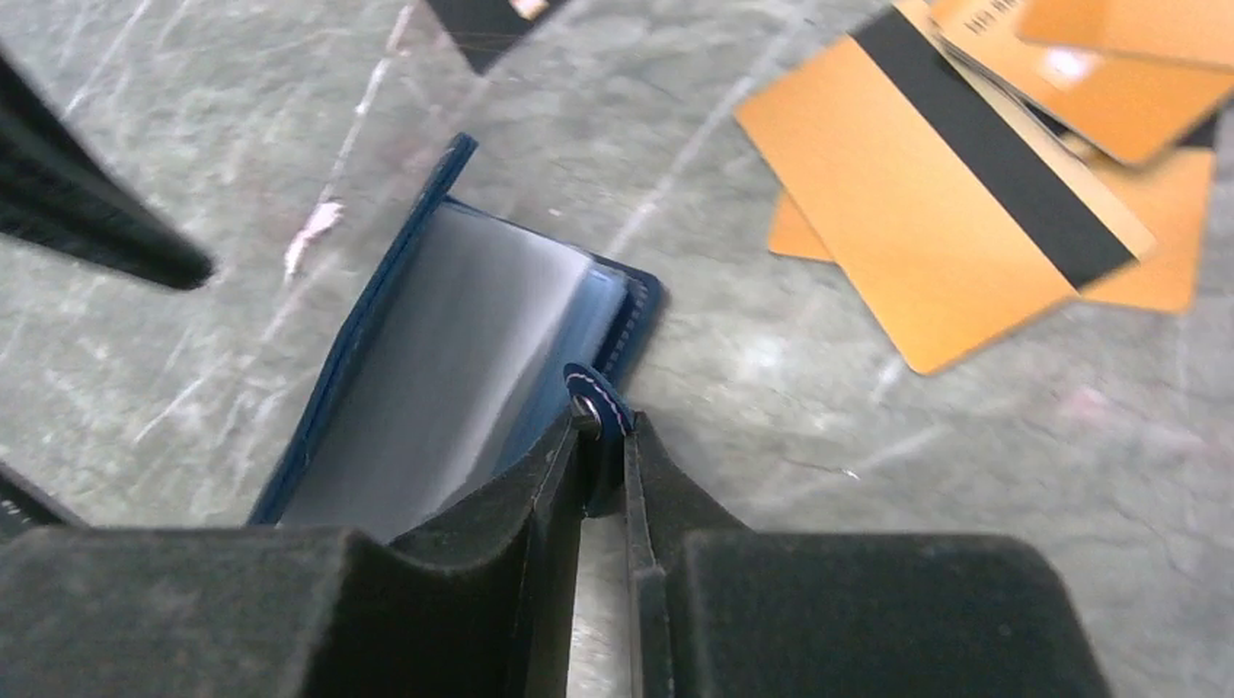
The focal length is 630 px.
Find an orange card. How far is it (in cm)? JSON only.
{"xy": [969, 224], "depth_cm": 14.1}
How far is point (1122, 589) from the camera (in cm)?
11.6
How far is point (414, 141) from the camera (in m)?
0.211
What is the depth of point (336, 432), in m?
0.189
